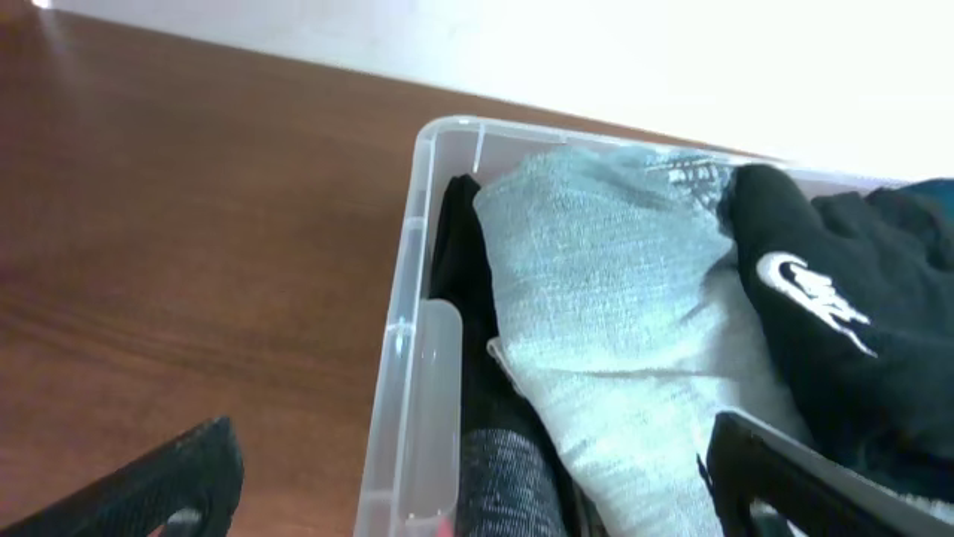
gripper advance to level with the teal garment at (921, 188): 7 inches
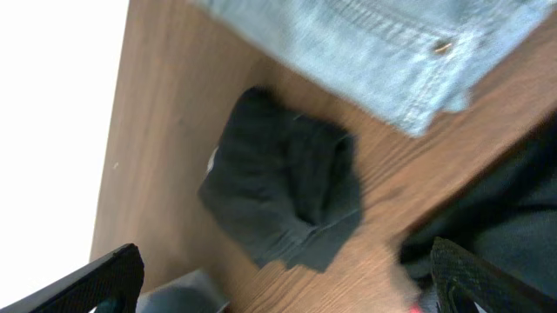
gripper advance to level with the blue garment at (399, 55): 4 inches
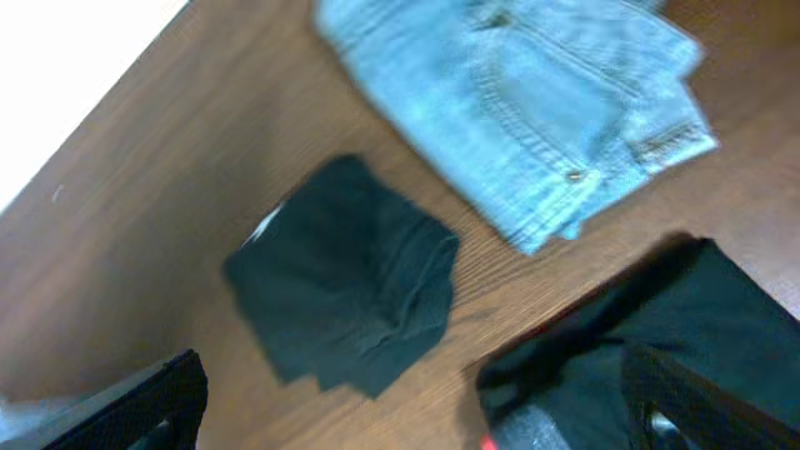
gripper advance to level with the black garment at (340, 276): 7 inches
